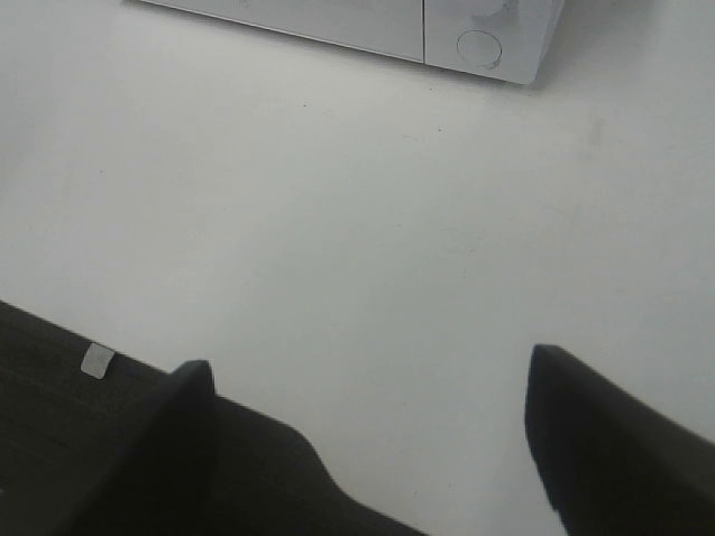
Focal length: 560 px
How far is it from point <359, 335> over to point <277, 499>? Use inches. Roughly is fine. approx. 5 in
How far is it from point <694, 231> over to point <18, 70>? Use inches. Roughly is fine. approx. 24 in
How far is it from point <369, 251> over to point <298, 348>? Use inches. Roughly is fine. approx. 3 in
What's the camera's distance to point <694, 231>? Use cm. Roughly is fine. approx. 40 cm
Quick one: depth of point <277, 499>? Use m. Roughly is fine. approx. 0.36 m
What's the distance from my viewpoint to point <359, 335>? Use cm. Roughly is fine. approx. 39 cm
